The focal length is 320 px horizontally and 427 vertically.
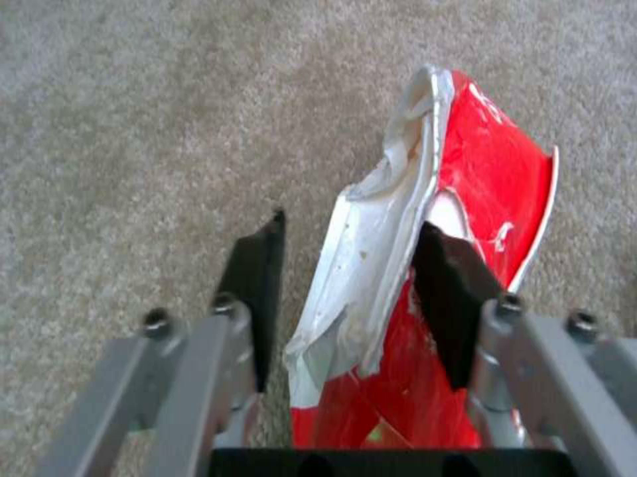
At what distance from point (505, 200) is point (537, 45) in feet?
0.441

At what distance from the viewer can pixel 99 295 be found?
0.481 feet

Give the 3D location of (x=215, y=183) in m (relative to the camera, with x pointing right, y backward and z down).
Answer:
(-0.053, -0.167, -0.022)

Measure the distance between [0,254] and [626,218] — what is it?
312mm

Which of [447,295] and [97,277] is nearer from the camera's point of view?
[447,295]

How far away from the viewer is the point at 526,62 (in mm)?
202

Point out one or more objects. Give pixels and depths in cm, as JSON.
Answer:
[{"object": "red-white wrapper", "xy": [478, 152], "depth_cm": 12.8}]

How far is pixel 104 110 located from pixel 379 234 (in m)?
0.165

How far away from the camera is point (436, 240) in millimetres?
104

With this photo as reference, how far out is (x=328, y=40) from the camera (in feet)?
0.668

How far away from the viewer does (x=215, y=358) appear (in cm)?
6.6

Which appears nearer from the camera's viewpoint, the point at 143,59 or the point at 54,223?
the point at 54,223

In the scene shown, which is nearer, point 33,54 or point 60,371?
point 60,371

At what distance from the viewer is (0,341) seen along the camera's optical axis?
0.140 metres

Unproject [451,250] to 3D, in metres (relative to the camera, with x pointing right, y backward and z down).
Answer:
(0.041, -0.099, 0.002)

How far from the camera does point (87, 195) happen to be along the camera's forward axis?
0.535 feet

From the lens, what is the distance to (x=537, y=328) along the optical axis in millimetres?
70
